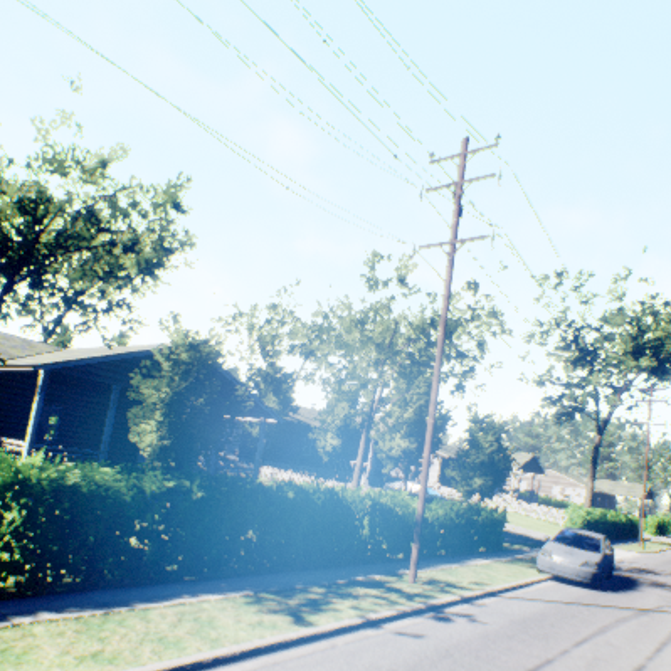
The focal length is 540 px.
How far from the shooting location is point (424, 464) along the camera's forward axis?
13303 mm

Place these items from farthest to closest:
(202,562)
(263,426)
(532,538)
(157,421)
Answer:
1. (532,538)
2. (263,426)
3. (157,421)
4. (202,562)

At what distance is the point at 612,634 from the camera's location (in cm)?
1048

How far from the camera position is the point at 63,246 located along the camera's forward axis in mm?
12219

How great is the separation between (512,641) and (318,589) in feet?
12.8

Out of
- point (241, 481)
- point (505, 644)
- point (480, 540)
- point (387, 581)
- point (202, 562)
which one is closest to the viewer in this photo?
point (505, 644)

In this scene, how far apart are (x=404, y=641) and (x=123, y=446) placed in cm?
1986

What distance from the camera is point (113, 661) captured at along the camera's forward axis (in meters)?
5.82

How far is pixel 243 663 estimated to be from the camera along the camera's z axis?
6540 millimetres

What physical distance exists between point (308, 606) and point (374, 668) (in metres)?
2.58

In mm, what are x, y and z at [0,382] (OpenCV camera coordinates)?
(-13023, 2028, 21161)

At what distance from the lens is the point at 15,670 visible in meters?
5.31

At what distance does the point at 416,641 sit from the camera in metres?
8.37

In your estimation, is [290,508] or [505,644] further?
[290,508]

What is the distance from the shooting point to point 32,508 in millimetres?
8151

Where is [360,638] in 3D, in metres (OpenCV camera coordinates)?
(0.41, 4.96, 8.18)

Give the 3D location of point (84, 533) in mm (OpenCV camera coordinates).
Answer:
(-4132, 3335, 8614)

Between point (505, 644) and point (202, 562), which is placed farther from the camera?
point (202, 562)

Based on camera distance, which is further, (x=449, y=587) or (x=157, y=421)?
(x=157, y=421)

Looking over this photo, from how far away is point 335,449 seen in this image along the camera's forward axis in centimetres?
3170

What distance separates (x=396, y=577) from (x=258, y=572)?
147 inches

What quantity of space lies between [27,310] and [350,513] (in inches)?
1387

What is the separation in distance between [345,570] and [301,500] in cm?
218
